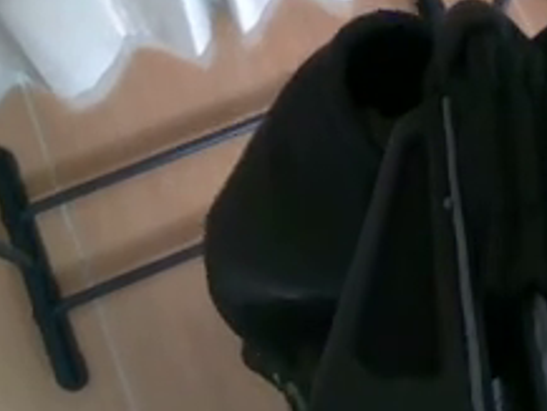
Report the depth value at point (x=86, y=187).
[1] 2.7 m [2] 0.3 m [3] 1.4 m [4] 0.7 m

3

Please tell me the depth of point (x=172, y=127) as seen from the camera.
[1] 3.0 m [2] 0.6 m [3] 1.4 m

3

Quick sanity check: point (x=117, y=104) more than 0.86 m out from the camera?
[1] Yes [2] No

1

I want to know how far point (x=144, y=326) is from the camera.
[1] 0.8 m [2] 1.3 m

2

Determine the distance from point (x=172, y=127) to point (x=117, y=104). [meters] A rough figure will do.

0.1 m

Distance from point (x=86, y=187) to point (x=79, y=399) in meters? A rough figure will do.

0.3 m

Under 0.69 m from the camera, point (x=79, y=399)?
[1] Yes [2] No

2

